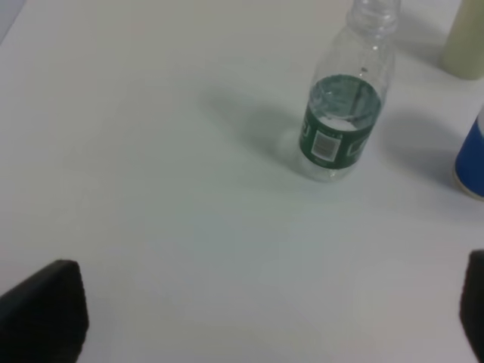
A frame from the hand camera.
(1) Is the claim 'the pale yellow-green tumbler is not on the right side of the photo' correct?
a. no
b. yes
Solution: a
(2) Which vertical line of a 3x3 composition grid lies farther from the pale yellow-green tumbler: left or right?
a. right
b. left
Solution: b
